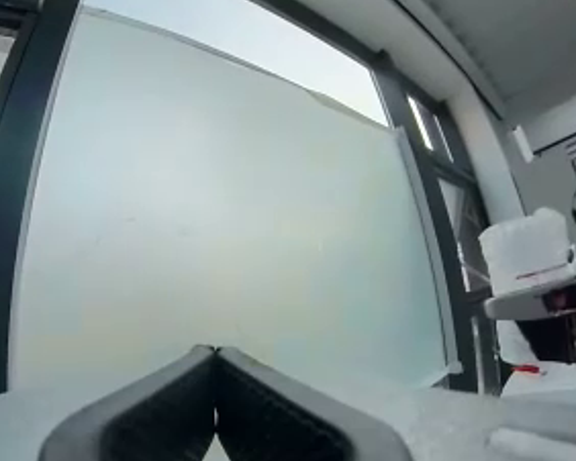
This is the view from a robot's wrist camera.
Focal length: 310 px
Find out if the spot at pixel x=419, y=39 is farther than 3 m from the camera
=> Nope
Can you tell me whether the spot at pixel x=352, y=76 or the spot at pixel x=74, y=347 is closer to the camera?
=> spot at pixel x=74, y=347
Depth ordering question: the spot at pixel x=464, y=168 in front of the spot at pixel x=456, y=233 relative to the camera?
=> Nope
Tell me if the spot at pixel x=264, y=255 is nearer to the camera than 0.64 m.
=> Nope
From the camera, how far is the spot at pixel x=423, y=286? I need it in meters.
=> 1.42
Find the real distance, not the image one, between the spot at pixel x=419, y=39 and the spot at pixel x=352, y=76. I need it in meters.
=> 0.63
